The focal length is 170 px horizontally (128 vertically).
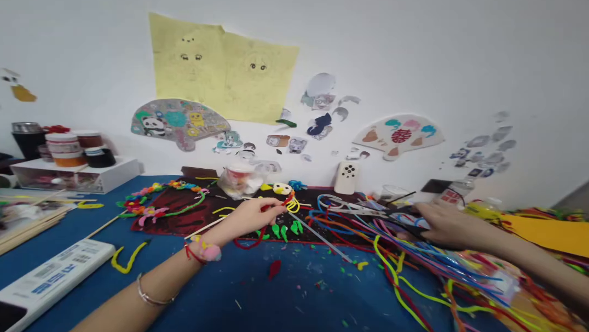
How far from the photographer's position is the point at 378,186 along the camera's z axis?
847 millimetres

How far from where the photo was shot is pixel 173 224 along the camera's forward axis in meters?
0.372

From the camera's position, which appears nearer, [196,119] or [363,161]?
[196,119]

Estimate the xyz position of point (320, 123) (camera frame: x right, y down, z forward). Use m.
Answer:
(0.086, -0.195, 0.623)

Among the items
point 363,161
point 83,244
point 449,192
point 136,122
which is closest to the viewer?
point 83,244

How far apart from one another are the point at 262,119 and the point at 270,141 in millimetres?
103

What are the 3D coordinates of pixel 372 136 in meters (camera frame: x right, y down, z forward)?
(0.274, -0.143, 0.693)

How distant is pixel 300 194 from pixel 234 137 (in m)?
0.369

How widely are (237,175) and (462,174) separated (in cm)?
96.6

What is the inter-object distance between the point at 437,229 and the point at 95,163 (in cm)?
83.0

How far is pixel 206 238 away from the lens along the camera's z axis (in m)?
0.223

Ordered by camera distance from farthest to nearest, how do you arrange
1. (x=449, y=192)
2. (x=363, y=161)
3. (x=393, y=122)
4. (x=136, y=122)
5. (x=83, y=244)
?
(x=449, y=192) > (x=363, y=161) > (x=393, y=122) > (x=136, y=122) > (x=83, y=244)

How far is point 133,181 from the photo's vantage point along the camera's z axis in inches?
19.72

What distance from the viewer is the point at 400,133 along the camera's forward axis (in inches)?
28.01

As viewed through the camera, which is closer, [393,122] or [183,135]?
[183,135]

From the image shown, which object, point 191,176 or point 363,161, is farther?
point 363,161

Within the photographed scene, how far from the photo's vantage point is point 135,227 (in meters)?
0.335

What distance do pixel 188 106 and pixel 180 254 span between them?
529 mm

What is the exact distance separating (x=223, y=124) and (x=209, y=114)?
0.062 m

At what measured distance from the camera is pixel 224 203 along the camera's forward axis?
19.14 inches

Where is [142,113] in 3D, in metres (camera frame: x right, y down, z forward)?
(-0.501, -0.228, 0.476)

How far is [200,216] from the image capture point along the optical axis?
0.422 meters

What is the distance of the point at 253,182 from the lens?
53.7 centimetres
